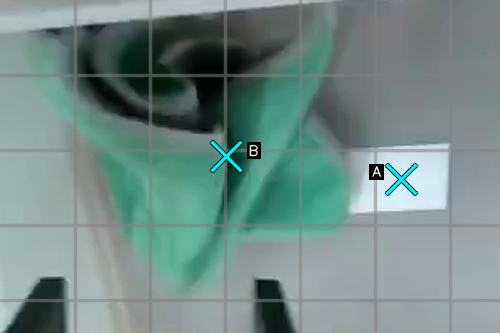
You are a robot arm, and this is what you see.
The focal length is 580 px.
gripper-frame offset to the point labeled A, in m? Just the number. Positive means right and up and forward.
0.105, 0.007, 0.119
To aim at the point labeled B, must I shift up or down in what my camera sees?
up
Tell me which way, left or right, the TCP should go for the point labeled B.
right
